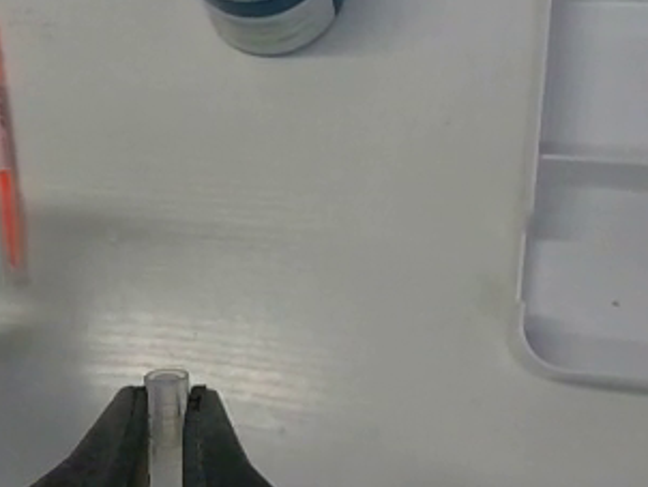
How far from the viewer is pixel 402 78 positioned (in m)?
0.382

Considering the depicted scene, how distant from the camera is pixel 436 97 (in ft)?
1.239

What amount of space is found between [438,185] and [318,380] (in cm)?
9.7

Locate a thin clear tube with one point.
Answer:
[168,385]

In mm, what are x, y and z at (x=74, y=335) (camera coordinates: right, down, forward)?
(-113, 42, 370)

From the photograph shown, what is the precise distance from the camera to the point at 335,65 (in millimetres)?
386

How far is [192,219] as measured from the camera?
37.6 cm

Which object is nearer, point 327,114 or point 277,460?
point 277,460

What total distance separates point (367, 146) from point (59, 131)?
14.6 centimetres

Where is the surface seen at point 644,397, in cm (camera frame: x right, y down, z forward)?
(12.2, 6.0, 34.0)

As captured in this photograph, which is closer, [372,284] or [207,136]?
[372,284]

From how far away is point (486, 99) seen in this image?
1.231 ft

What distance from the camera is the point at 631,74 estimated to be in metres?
0.368

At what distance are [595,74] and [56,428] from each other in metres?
0.274

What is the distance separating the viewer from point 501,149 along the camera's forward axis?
0.369 metres

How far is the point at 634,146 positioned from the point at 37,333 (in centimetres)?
26.6

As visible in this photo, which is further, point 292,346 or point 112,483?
point 292,346

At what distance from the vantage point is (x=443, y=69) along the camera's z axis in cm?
38.0
